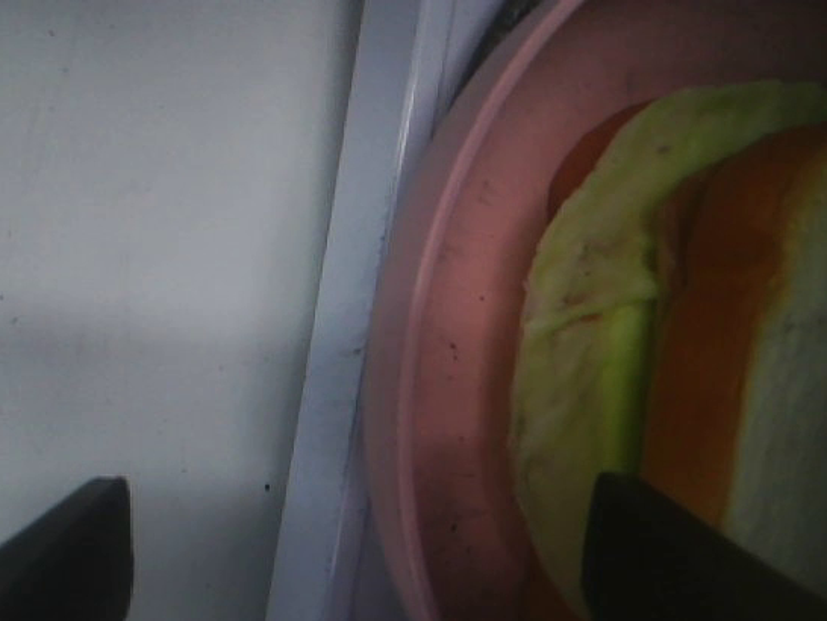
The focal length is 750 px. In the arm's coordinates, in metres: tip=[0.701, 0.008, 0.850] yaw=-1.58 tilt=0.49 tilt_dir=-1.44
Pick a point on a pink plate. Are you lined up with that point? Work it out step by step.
Pink plate: pixel (577, 61)
Going straight down, the gripper lands at: (180, 355)
Gap right in the image ≈ 0.080 m
Gap up in the image ≈ 0.075 m
Image right, in the arm's axes = (cos(yaw), sin(yaw)) = (cos(-1.58), sin(-1.58)) = (-0.009, -1.000)
Image up, in the arm's axes = (-sin(yaw), cos(yaw)) = (1.000, -0.009)
Move = gap right × image right + gap up × image up = 0.080 × (-0.009, -1.000) + 0.075 × (1.000, -0.009) = (0.074, -0.081) m
Target = tip + move = (0.701, 0.008) + (0.074, -0.081) = (0.775, -0.073) m
Distance to move = √(0.074² + (-0.081)²) = 0.110 m
Lined up (within 0.02 m)? 0.110 ≥ 0.02, so no
